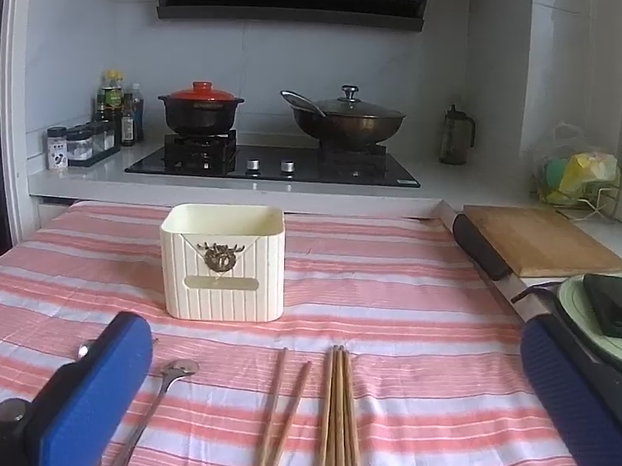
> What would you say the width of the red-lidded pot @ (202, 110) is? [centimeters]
20.3 cm
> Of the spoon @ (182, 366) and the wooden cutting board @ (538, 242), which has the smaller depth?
the spoon
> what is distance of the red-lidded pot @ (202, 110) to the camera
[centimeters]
118.2 cm
